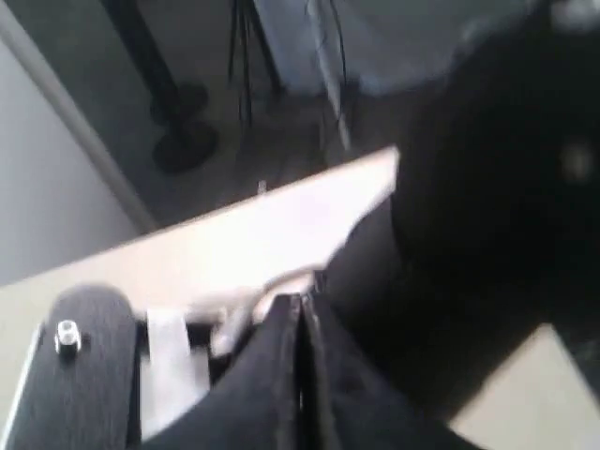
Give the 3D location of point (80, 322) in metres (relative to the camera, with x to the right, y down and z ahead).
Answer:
(-0.067, 0.037, 0.143)

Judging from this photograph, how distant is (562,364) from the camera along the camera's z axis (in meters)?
0.41

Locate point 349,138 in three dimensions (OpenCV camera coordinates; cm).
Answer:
(19.8, -25.5, 180.2)

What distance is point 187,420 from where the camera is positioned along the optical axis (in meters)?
0.07

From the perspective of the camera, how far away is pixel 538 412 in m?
0.38

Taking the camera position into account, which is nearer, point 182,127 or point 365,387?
point 365,387

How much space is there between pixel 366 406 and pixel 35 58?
3.840 feet

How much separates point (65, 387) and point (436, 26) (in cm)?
211.5

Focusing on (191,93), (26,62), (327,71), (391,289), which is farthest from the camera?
(191,93)

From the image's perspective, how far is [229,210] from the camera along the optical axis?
642 millimetres

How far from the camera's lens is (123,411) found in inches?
4.88

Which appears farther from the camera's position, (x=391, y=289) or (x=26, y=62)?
(x=26, y=62)

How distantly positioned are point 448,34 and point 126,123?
1.61 m

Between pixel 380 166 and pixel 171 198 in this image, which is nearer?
pixel 380 166

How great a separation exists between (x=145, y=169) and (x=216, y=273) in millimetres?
1635

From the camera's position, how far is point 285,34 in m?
1.94

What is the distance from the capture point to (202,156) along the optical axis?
1.98 m

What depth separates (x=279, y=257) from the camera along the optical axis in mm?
561

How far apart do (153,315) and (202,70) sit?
2.56 metres

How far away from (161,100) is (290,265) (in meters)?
1.70

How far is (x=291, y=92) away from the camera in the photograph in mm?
2123

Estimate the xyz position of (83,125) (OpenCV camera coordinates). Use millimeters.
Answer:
(-528, -192, 1143)

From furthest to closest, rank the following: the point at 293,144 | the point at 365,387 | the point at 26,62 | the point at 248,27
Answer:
the point at 248,27, the point at 293,144, the point at 26,62, the point at 365,387
